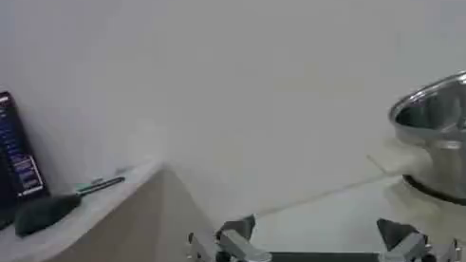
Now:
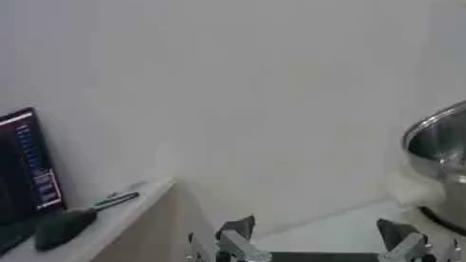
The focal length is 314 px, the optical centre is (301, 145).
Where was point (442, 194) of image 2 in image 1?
[428, 161]
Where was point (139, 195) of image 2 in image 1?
[124, 179]
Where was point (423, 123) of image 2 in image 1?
[411, 98]
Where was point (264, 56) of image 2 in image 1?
[250, 36]
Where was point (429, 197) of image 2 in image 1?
[414, 165]
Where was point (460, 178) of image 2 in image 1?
[447, 145]
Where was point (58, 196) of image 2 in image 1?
[40, 183]
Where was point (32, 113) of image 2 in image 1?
[9, 98]
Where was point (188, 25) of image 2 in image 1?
[170, 3]
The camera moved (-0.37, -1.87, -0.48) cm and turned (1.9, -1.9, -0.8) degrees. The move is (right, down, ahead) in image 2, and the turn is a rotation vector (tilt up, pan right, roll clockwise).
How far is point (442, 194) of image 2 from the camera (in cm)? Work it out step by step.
Match in image 1: (428, 161)
Lens distortion: small
Corrected for the turn = (428, 161) rotated by (-1.9, 1.9, 0.8) degrees = (440, 174)
Shift in y = 174 - 194 = -20 px
Pixels from centre = 174 - 145 = 29 px
Depth = (focal length * move down - pixels from centre * move ahead) / shift = (314 * (-1.87) - 29 * (-0.48)) / (-20) = (-587.18 - (-13.92)) / (-20) = -573.26 / (-20) = 28.7 cm
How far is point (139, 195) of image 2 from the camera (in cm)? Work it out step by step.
Match in image 1: (124, 179)
Lens distortion: small
Corrected for the turn = (124, 179) rotated by (-1.9, 1.9, 0.8) degrees = (136, 186)
Shift in y = 186 - 195 = -9 px, too small to triangulate
Depth by eye: about 67.6 cm
